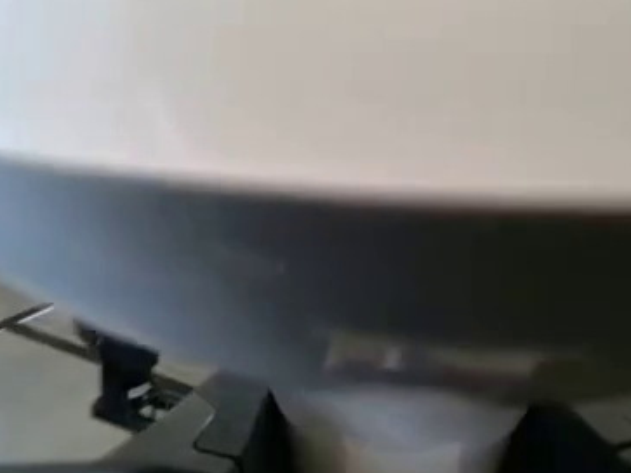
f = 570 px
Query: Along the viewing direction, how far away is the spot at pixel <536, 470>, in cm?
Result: 7.5 cm or so.
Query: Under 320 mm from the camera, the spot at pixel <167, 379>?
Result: nope
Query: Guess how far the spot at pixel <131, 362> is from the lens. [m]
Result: Its depth is about 0.655 m.
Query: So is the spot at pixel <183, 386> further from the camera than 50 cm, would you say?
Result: yep
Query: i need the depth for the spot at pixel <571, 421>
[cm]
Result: About 6.7 cm from the camera.
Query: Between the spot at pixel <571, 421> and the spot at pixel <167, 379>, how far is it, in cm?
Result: Just about 73.4 cm.
